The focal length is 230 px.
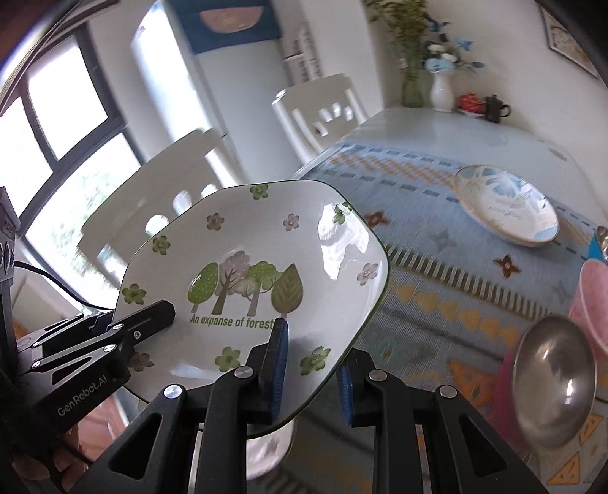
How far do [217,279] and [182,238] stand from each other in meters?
0.05

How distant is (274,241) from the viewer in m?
0.17

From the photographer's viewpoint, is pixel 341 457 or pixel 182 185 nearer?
pixel 341 457

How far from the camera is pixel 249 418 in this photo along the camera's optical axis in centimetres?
6.4

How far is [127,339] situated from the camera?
4.06 inches

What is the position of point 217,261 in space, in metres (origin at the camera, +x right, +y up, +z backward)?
(-0.070, 0.005, -0.176)

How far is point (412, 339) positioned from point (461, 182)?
0.28m

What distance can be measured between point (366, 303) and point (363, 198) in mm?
282

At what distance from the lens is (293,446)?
6.32 inches

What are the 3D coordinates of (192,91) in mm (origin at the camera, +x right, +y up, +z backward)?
(-451, 696, -643)

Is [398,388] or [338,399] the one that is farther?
[338,399]

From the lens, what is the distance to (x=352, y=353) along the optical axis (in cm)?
9.2

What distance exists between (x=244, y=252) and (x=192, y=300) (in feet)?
0.18

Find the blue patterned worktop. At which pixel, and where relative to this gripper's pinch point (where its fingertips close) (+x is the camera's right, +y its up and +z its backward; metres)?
(436, 274), offset (0.147, 0.029, -0.107)

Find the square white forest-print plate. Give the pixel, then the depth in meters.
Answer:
(250, 281), 0.160 meters

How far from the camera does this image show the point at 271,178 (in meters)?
1.11

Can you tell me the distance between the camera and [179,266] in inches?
6.75

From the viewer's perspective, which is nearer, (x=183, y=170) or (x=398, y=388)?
(x=398, y=388)

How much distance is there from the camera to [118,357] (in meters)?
0.09
